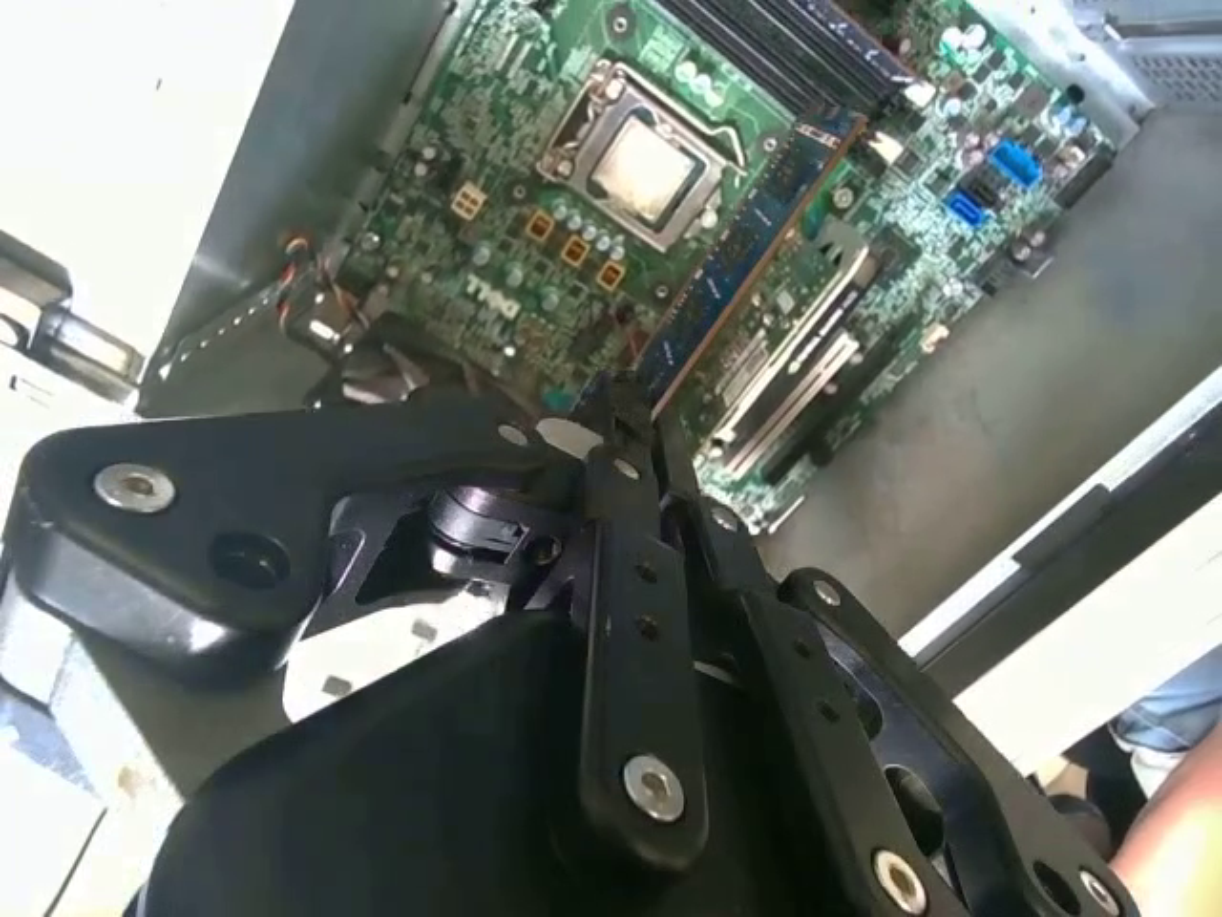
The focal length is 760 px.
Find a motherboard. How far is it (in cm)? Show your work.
Location: (766, 306)
Endpoints: (452, 40), (956, 321)
Size in pixels = √((956 - 452)² + (321 - 40)²) = 577 px
Physical size ≈ 24.8 cm
Distance from the camera = focal length · physical size / size in pixels = 760 · 24.8 / 577 = 32.7 cm
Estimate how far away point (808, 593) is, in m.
0.113
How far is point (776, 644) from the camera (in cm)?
8.9
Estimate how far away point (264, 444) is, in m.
0.083
